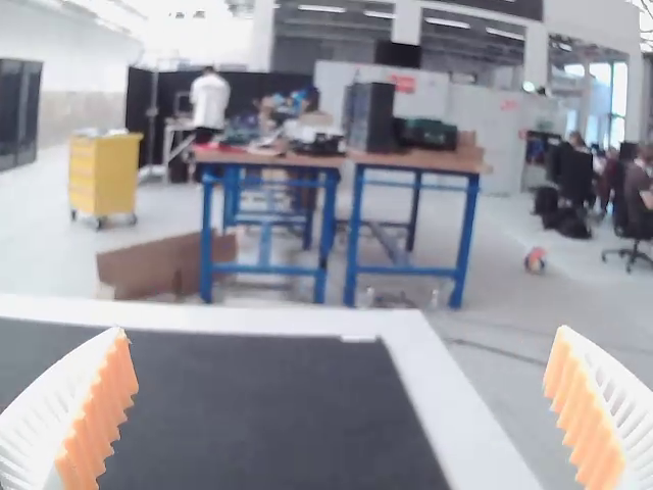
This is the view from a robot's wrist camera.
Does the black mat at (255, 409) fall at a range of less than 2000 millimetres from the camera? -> Yes
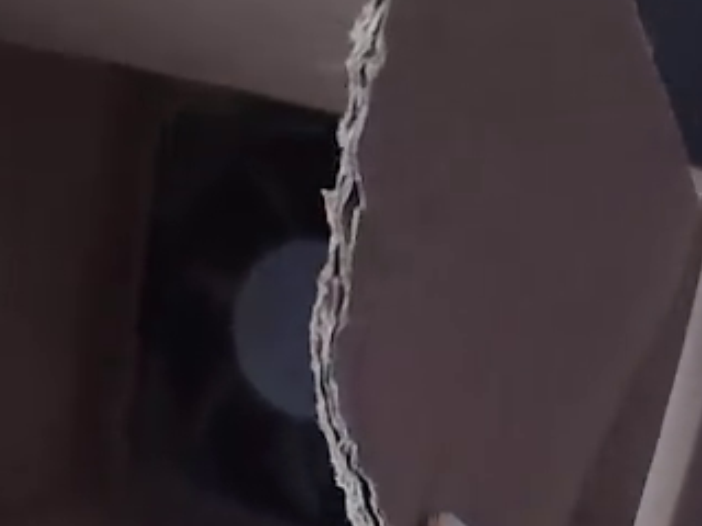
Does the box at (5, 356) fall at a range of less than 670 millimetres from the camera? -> Yes
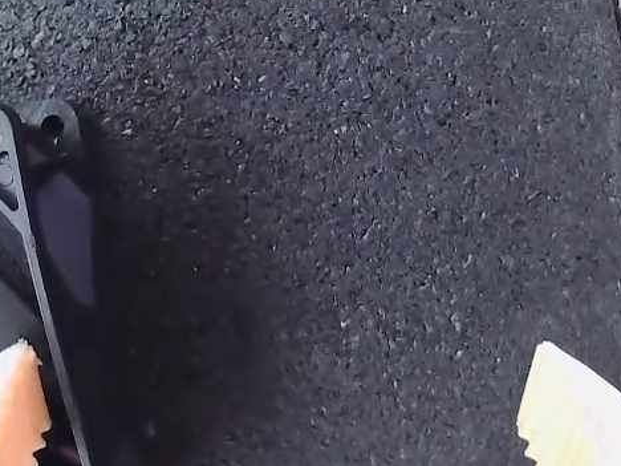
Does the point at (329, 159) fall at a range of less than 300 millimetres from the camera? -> Yes
